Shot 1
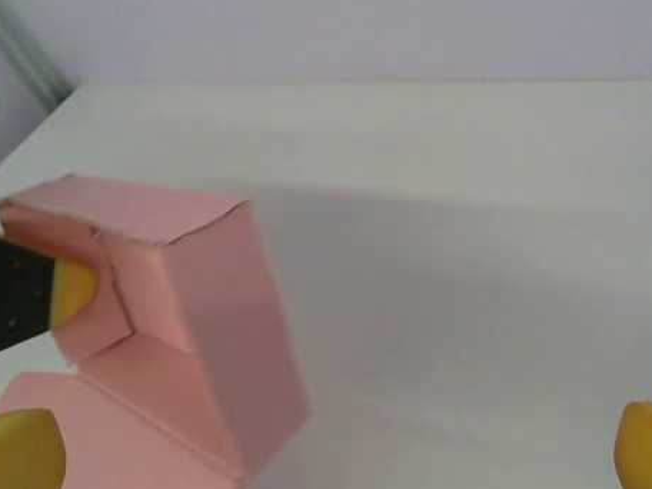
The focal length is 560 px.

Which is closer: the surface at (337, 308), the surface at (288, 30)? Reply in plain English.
The nearer one is the surface at (337, 308).
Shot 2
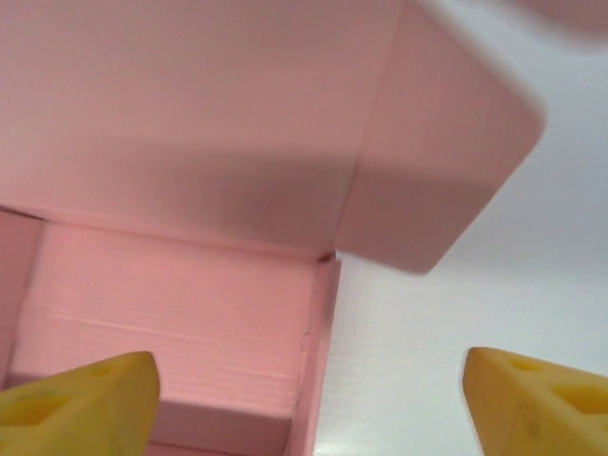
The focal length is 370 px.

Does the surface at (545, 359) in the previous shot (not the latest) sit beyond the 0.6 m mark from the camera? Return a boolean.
False
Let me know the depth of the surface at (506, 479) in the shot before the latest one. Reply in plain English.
That's 0.306 m.
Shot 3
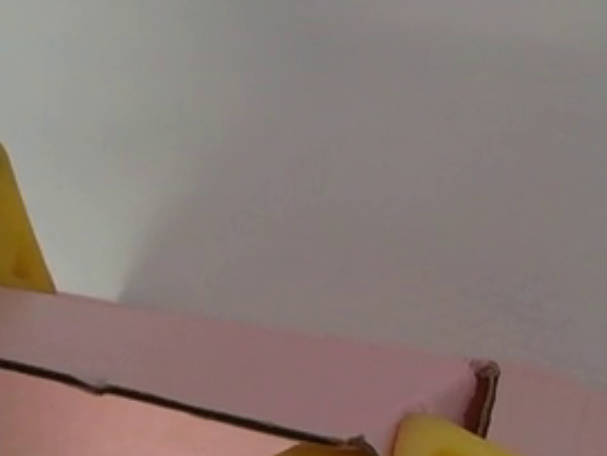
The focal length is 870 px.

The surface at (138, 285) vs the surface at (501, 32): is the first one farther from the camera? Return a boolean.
True
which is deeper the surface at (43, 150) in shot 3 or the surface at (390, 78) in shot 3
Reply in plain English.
The farther one is the surface at (43, 150) in shot 3.
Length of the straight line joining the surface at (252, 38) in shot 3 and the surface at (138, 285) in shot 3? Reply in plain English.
I'd say 0.085 m.
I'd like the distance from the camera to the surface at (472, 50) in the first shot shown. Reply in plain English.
Depth: 0.512 m.
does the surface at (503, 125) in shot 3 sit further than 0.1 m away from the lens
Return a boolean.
True
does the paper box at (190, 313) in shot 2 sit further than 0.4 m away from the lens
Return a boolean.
False
